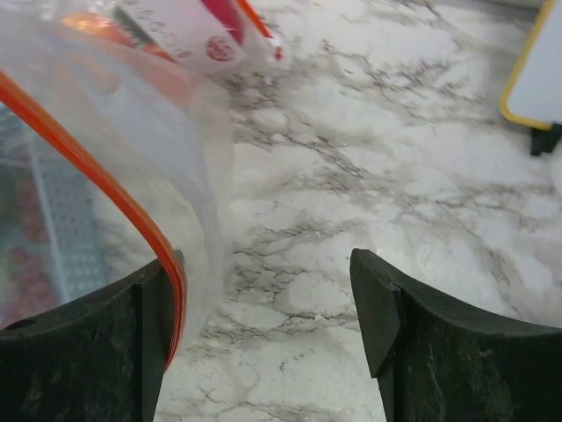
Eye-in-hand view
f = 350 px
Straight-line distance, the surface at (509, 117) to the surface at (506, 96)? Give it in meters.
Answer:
roughly 0.022 m
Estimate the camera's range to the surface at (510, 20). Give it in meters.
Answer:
roughly 0.396 m
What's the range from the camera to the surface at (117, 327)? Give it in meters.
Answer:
roughly 0.086 m
